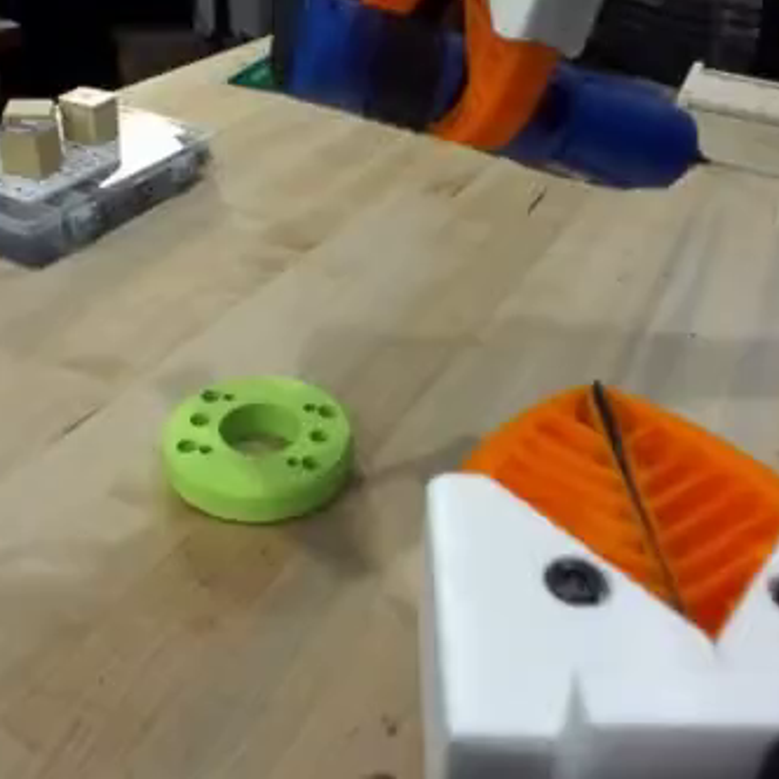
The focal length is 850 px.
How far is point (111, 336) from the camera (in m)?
0.479
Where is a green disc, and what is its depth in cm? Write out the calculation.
Pixel: (259, 454)
Edges: (163, 450), (350, 450)
Span in pixels = 350 − 163 = 187 px
Real span ≈ 8.3 cm
Depth = focal length × real span ÷ span in pixels = 850 × 8.3 ÷ 187 = 37.7 cm
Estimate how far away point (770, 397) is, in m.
0.488
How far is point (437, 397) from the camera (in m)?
0.460
